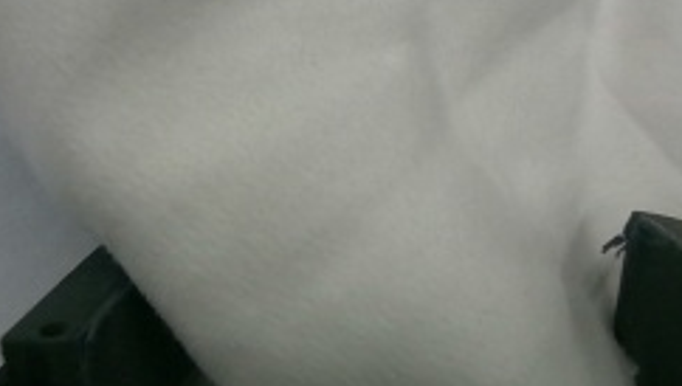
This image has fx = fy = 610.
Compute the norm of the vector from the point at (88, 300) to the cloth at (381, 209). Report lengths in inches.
About 1.4 inches
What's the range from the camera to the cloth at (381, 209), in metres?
About 0.063 metres
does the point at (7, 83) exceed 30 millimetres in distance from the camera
Yes
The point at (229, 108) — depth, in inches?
About 2.4 inches
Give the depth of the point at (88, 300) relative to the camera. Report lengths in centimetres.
About 6.9 centimetres
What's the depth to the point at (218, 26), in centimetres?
About 6.3 centimetres
